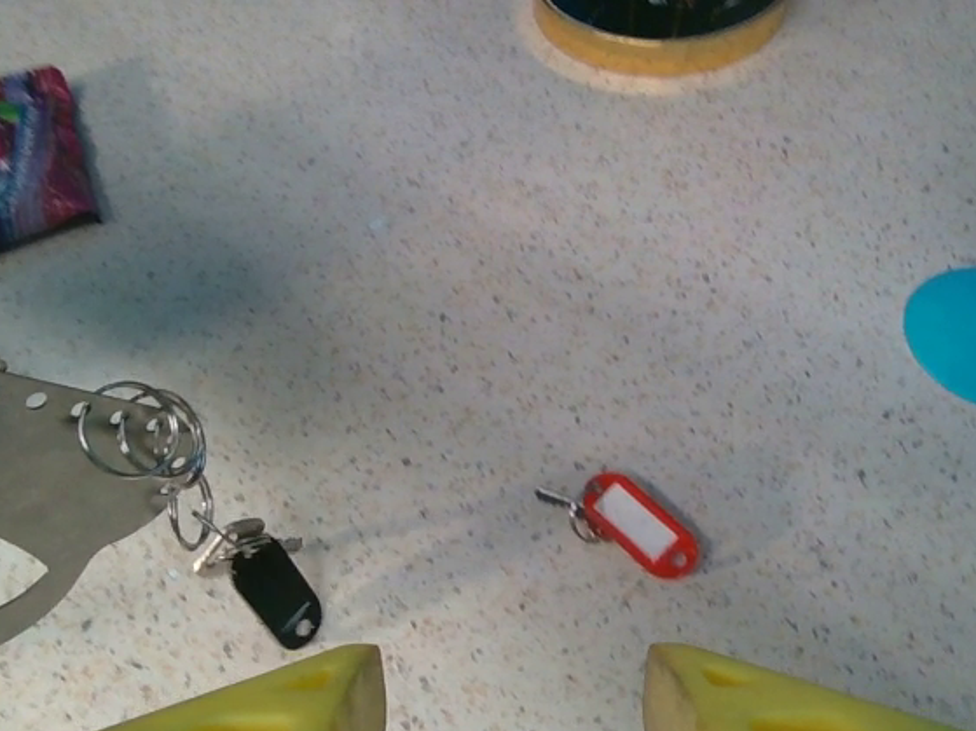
Operator: If the black tag at (276, 592) tows the red-headed key at (641, 526) behind it, which way is the pair heading in the image, left or right?
Robot: Left.
Operator: Suppose a bug flipped the camera feed horizontally. Would the red-headed key at (641, 526) then show up to the right or left of the black tag at (276, 592)?
Robot: Left.
